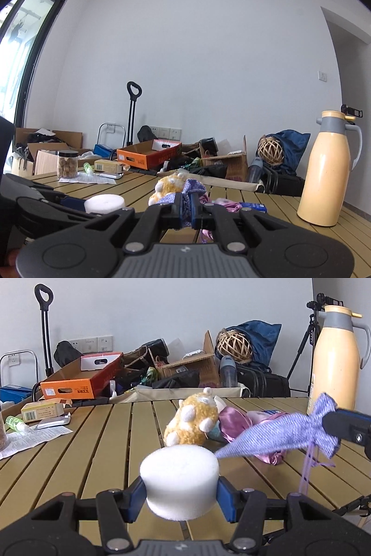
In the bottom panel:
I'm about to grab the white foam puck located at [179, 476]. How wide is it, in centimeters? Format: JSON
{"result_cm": 5}
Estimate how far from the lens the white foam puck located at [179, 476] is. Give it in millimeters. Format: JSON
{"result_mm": 137}
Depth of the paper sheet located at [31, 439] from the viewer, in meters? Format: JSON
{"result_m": 0.39}
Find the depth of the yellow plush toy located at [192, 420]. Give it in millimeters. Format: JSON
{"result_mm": 295}
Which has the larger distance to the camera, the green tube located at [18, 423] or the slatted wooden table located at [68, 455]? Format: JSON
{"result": "green tube"}
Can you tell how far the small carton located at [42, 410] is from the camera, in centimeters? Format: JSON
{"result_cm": 50}
